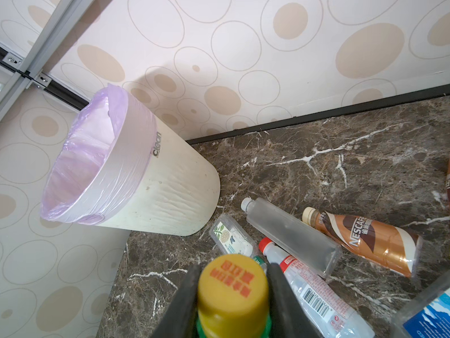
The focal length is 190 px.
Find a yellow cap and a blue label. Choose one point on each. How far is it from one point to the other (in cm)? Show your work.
Yellow cap: at (232, 285), depth ~ 7.7 cm
Blue label: at (449, 313), depth ~ 21.6 cm
Difference in the image plane ~ 26.9 cm
Depth difference = 21.6 - 7.7 = 13.9 cm
Straight-line distance = sqrt(difference in the image plane**2 + depth difference**2) = sqrt(26.9**2 + 13.9**2) = 30.3 cm
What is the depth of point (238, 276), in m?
0.080
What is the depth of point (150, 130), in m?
0.351
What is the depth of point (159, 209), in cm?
38.6
